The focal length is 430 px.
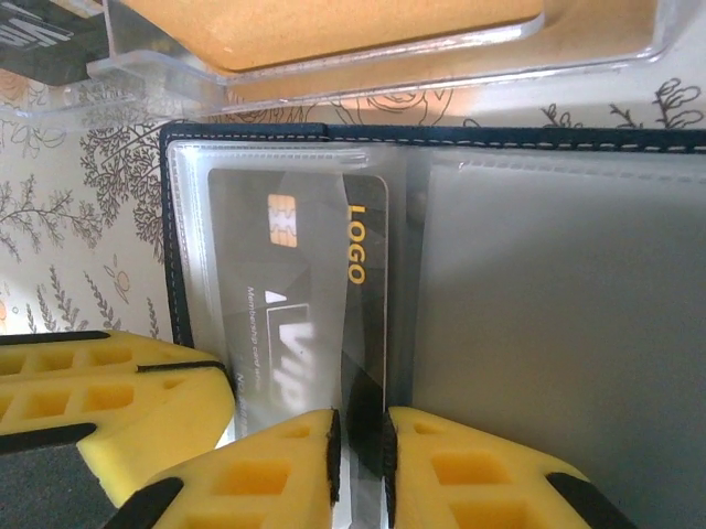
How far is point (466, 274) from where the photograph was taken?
8.4 cm

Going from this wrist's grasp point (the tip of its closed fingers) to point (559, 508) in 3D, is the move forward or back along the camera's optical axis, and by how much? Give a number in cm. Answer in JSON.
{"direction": "back", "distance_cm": 3.8}

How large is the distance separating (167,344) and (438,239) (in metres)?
0.09

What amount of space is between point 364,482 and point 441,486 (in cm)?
4.2

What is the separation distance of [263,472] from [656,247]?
0.241 ft

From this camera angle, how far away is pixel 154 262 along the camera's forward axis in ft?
0.47

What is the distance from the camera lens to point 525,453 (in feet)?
0.23

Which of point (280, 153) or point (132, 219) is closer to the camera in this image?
point (280, 153)

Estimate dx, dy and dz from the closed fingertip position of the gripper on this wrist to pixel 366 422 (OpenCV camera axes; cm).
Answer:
(0.1, -0.1, 0.1)

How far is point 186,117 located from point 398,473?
111 mm

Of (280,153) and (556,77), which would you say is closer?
(556,77)

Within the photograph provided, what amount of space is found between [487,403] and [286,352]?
47 mm

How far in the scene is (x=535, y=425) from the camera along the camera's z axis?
82mm

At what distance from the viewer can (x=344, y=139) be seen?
95mm

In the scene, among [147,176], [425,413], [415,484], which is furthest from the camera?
[147,176]

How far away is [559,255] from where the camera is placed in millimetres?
75

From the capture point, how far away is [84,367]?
10.9 centimetres

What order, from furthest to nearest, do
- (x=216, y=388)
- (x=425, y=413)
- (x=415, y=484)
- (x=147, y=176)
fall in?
(x=147, y=176) → (x=216, y=388) → (x=425, y=413) → (x=415, y=484)

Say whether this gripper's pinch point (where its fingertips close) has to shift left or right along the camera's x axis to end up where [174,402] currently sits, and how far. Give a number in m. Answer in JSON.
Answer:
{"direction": "left", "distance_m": 0.044}

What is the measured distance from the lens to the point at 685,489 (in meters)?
0.07

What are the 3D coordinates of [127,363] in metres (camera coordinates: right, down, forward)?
(-0.060, 0.026, 0.113)

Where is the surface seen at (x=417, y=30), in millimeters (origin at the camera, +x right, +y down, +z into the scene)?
(10, -38, 70)

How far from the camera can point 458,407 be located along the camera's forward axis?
0.09 m

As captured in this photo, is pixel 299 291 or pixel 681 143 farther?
pixel 299 291

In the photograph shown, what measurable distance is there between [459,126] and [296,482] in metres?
0.07

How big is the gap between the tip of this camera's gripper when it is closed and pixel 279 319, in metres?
0.03

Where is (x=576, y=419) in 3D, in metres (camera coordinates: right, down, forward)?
(0.040, 0.028, 0.078)
